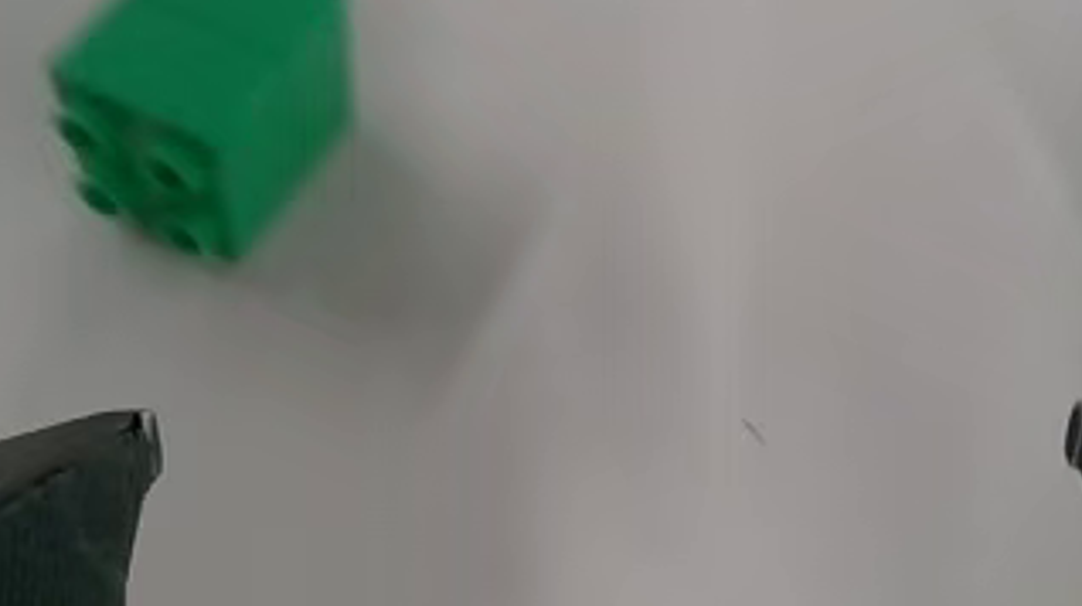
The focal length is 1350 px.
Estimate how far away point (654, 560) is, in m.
0.208
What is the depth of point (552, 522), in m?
0.210
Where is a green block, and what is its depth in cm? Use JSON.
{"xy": [202, 86], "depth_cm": 19.4}
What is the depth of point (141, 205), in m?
0.211
